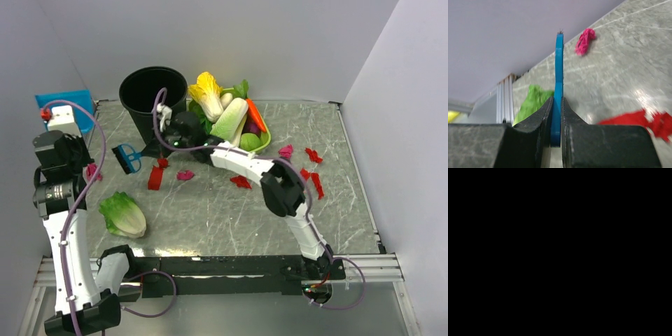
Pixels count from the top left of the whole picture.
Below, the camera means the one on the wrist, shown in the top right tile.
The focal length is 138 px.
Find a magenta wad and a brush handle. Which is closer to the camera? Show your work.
Magenta wad: pixel (585, 41), depth ≈ 37.1 cm
Brush handle: pixel (559, 88), depth ≈ 15.4 cm
Depths: 15.4 < 37.1
Closer: brush handle
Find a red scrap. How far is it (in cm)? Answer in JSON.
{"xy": [633, 121], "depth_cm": 26.1}
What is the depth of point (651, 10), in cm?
32.6
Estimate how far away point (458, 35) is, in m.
0.39
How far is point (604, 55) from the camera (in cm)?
35.4
